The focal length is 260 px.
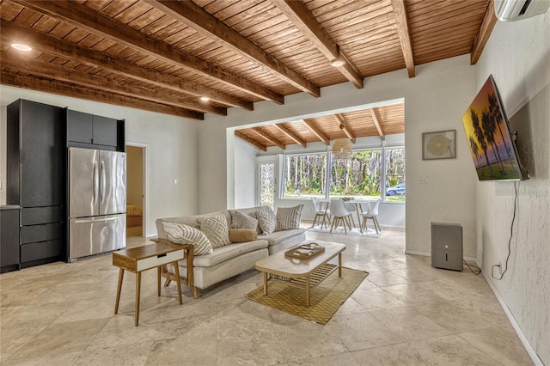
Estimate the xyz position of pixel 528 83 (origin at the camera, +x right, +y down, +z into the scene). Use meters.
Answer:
(1.80, -0.70, 1.82)

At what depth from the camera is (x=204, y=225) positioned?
10.1 feet

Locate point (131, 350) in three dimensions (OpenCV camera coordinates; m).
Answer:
(-1.01, 1.18, 1.79)

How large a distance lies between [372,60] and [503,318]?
134 inches

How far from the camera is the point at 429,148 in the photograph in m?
3.94

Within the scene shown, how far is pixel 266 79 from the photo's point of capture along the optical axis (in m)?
4.45

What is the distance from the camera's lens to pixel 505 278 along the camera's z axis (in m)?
2.33

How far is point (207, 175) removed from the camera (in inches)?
255

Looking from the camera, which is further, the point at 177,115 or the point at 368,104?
the point at 177,115

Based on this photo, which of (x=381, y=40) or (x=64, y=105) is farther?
(x=64, y=105)

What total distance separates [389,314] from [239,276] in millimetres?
1754

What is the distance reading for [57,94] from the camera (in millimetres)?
4238

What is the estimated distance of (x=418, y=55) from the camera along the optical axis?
3695 millimetres

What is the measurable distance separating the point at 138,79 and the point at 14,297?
3.09 m

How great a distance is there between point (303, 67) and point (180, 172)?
153 inches

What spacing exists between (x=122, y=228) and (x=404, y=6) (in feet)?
16.8

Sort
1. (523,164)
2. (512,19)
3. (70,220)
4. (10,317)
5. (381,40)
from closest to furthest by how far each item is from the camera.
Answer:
(512,19), (523,164), (10,317), (381,40), (70,220)

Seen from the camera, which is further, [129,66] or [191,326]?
[129,66]

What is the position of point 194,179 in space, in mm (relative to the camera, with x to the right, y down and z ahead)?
(-2067, -99, 6586)

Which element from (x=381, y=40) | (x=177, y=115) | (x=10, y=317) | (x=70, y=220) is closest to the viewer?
(x=10, y=317)

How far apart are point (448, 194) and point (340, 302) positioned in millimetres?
2552

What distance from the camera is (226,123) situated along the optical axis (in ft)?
20.1

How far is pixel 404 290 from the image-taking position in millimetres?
2742
